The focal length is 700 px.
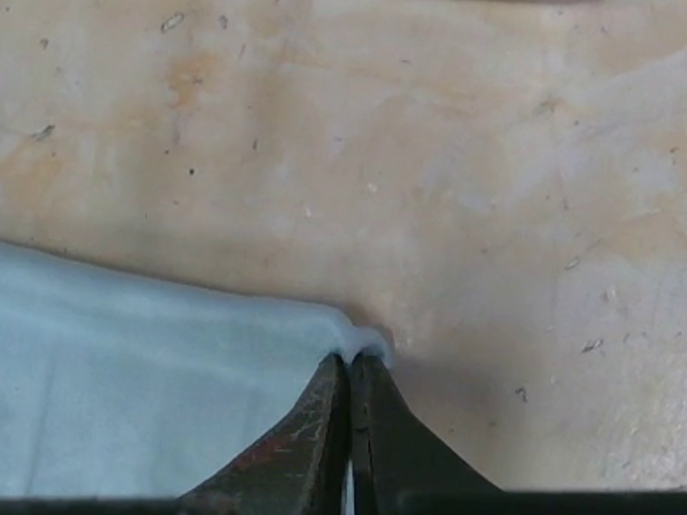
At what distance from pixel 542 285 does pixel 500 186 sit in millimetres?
23

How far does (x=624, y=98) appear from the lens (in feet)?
0.47

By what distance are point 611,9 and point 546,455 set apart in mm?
95

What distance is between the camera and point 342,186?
0.16 meters

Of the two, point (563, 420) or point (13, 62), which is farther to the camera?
point (13, 62)

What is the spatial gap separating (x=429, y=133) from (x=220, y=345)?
6.6 centimetres

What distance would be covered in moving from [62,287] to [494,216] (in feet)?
0.33

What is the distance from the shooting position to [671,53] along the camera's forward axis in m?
0.14

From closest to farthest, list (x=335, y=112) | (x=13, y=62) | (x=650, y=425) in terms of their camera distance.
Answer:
(x=650, y=425) → (x=335, y=112) → (x=13, y=62)

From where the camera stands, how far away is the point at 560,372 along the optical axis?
0.468 feet

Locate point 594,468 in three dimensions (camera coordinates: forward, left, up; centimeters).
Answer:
(14.0, -5.2, -4.4)

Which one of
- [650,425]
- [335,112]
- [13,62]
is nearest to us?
[650,425]

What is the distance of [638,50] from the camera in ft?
0.47

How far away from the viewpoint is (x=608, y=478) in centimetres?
13.9

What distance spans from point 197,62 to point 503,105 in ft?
0.24

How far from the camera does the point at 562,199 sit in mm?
144

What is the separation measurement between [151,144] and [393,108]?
0.194 feet

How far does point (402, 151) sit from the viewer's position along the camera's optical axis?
0.15 m

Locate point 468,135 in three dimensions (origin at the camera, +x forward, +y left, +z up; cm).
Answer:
(15.0, -2.7, 2.6)

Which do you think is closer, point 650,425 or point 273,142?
point 650,425

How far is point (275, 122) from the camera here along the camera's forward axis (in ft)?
0.53

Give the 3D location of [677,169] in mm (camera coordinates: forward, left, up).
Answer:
(139, -68, 18)
